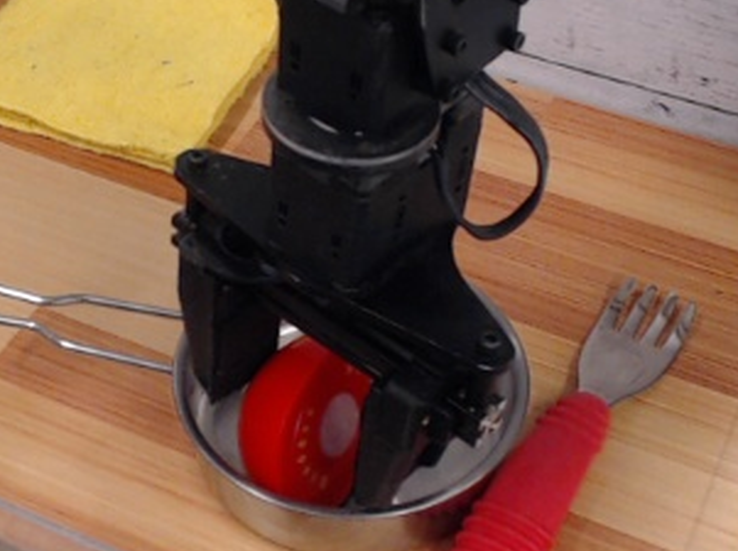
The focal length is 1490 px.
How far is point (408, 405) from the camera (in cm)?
34.6
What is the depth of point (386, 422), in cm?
35.4
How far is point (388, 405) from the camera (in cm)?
35.0
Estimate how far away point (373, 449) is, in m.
0.36
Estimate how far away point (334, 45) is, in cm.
30.7
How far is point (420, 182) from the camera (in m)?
0.34
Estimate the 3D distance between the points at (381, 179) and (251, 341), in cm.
9.3
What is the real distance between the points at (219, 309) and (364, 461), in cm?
5.4
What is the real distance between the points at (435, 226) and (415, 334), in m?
0.03
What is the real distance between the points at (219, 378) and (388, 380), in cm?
6.9
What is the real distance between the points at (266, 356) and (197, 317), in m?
0.04
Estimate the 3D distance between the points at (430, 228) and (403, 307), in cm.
2.5
